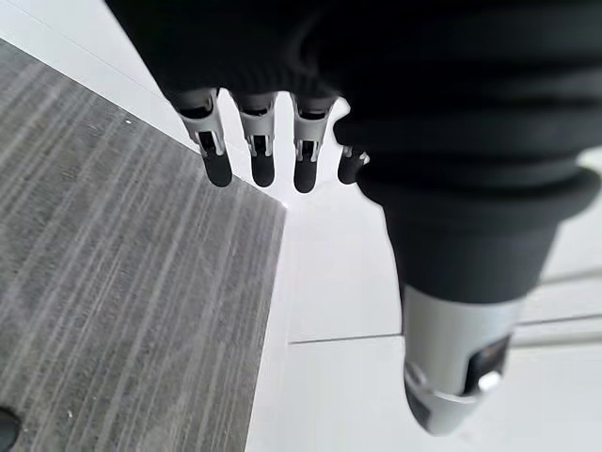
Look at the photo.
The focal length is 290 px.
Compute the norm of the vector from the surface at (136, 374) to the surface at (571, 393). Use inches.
23.7
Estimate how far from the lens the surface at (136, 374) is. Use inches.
20.1
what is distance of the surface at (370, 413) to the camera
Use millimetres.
405
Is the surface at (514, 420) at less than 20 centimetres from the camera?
No.
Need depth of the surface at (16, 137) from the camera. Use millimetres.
511
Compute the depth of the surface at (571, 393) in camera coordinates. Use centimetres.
25.5
